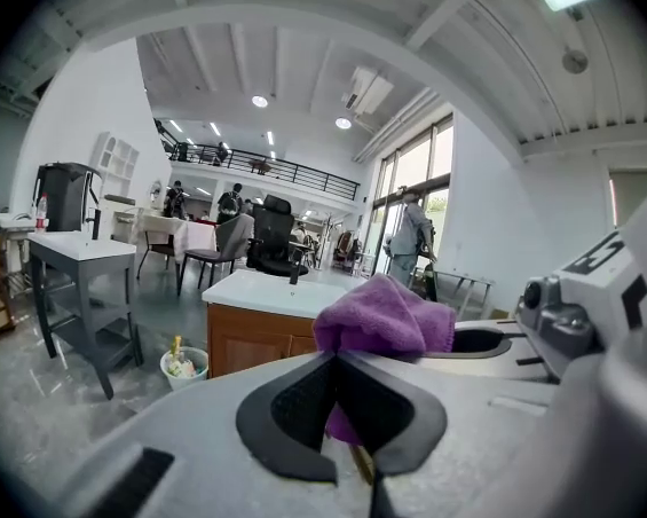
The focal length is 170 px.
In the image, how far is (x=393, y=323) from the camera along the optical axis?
9.2cm

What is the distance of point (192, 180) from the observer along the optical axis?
513.8cm

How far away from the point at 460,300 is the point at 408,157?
4490 millimetres

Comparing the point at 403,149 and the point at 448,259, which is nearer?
the point at 448,259

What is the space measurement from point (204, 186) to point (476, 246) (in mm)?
7610

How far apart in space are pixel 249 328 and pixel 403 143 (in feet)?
20.331

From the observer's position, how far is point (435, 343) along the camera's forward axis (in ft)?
0.317

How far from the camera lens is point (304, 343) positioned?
0.586m

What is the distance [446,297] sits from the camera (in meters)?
2.115

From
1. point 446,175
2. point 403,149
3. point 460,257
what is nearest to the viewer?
point 460,257

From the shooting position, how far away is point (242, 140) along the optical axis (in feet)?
17.214

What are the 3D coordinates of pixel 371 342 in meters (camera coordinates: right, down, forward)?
(0.029, 0.051, 0.096)

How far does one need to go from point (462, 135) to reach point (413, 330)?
404.9 centimetres

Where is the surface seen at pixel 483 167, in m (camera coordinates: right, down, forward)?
(2.410, -1.439, 1.870)

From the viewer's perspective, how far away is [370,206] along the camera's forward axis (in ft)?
18.759

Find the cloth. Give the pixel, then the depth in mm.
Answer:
(388, 319), 95 mm

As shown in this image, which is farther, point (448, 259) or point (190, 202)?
point (190, 202)

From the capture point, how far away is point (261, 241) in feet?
4.805

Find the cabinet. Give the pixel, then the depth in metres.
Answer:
(254, 335), 0.547 metres
